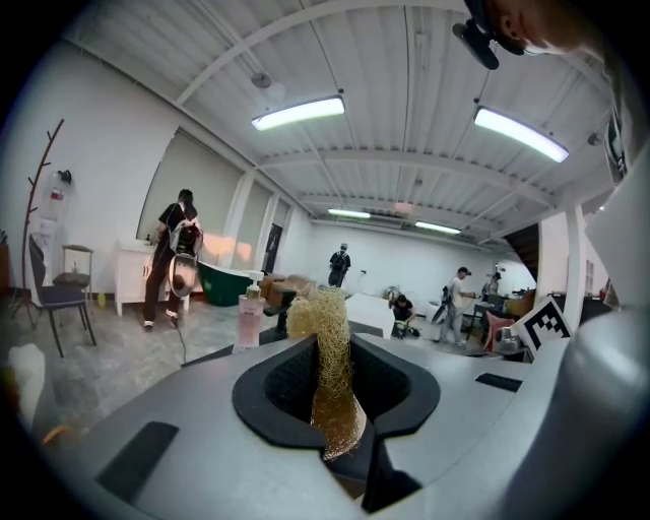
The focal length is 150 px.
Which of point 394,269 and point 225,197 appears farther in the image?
point 394,269

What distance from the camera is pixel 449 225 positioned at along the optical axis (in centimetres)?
356.2

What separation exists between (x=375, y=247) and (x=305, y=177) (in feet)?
9.952

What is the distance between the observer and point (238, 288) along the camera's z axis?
246.7 cm

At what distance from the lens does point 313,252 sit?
5.534 metres

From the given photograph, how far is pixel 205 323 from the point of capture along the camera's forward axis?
5.333 feet

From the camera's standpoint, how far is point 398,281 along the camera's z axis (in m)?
4.653

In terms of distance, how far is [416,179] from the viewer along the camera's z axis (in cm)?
254.4

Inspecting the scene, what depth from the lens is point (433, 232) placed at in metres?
4.348

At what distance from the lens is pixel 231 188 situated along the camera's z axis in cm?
266.3

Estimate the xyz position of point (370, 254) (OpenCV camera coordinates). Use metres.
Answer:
(1.288, -0.165, 4.987)

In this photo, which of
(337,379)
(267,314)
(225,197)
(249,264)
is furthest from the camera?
(249,264)

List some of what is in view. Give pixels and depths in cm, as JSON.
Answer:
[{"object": "scrubber", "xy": [330, 365], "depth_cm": 8.2}]

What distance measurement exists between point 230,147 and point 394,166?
306.7cm

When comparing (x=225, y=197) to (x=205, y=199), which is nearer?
(x=205, y=199)

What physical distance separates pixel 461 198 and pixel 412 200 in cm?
112.2

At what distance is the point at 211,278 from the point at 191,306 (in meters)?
0.556

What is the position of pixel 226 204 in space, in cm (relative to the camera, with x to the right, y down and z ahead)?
(-210.8, -111.2, 267.9)
